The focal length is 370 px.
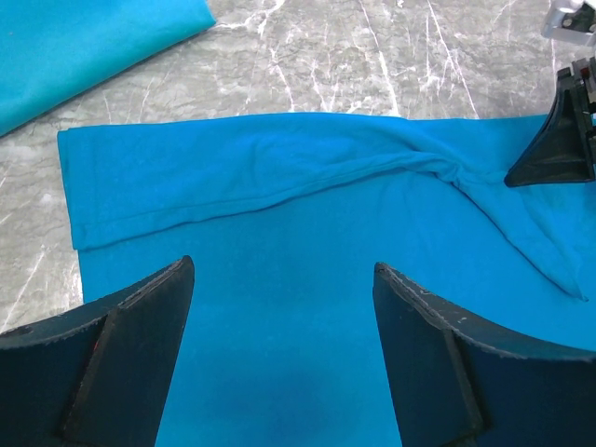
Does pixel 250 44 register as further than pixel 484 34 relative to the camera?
No

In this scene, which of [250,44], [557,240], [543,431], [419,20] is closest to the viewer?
[543,431]

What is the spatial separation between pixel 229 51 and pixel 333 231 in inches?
8.35

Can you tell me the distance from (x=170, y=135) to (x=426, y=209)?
10.40 inches

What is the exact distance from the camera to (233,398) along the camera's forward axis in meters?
0.29

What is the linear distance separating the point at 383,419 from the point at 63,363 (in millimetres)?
313

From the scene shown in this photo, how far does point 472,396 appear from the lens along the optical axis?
0.07 metres

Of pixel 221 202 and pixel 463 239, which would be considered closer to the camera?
pixel 221 202

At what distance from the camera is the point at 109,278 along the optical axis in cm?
28.8

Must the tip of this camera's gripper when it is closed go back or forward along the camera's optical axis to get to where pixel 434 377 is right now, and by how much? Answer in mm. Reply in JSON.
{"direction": "back", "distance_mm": 66}

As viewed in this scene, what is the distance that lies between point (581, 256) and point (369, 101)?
30.9 centimetres

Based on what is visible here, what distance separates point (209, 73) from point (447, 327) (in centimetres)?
34.8

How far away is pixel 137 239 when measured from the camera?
0.986 feet

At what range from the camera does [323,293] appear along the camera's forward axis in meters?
0.33

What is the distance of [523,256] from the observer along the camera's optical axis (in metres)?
0.40

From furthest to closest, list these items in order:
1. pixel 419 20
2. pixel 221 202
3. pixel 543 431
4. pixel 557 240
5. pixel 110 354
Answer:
pixel 419 20, pixel 557 240, pixel 221 202, pixel 110 354, pixel 543 431

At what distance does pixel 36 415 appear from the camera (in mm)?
64

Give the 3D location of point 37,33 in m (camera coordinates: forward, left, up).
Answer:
(0.291, 0.209, 0.155)

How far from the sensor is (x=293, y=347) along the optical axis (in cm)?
31.3

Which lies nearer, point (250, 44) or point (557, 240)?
point (250, 44)

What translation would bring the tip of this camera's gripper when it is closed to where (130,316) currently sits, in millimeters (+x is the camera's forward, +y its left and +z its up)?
(-55, 37, -6)

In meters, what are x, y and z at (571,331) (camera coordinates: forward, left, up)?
(0.394, -0.301, -0.115)

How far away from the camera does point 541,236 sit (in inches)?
16.36

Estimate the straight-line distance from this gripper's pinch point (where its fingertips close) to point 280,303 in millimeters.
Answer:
178

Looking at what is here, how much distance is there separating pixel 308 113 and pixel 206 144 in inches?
4.33

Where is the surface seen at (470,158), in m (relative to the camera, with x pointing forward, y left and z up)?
(0.414, -0.199, 0.077)

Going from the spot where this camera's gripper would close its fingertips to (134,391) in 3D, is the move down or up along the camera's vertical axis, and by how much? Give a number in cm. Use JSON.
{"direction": "down", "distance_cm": 2.7}
